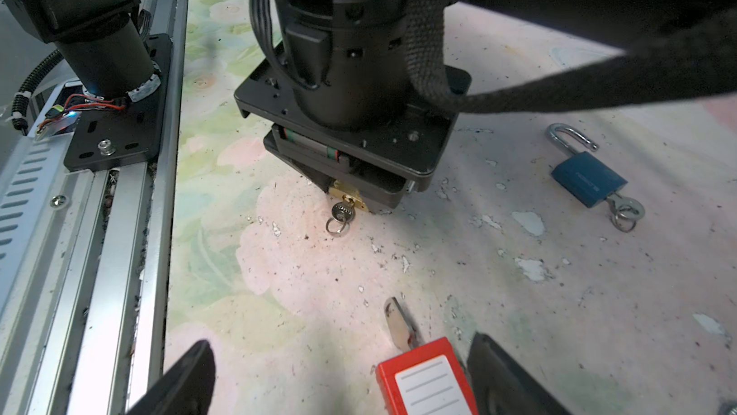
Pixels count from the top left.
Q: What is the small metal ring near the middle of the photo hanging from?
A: The ring is hanging from a key in the brass-coloured lock under the black robot part.
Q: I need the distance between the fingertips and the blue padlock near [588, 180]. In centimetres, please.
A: 23.1 centimetres
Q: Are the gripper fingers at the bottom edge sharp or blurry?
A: Rather blurry.
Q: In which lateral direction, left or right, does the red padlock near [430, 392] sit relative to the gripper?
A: right
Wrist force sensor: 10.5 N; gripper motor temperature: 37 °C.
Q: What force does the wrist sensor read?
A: The wrist force sensor reads 10.5 N.
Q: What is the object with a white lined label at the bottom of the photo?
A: It is a red padlock with a metal shackle.
